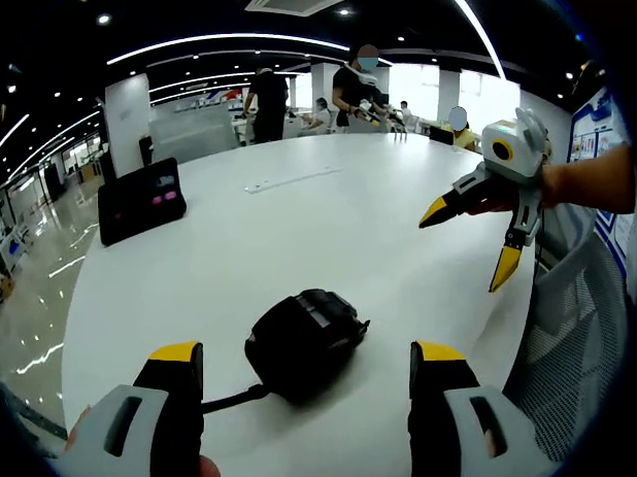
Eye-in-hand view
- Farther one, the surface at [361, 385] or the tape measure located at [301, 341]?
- The surface at [361, 385]
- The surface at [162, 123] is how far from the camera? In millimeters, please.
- Around 787 mm
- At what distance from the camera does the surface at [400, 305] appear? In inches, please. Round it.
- Around 10 in
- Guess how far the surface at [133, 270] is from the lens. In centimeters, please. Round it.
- Around 29 cm
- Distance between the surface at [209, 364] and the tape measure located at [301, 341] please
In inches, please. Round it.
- Around 5 in
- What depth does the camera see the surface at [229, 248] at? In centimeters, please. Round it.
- Around 34 cm
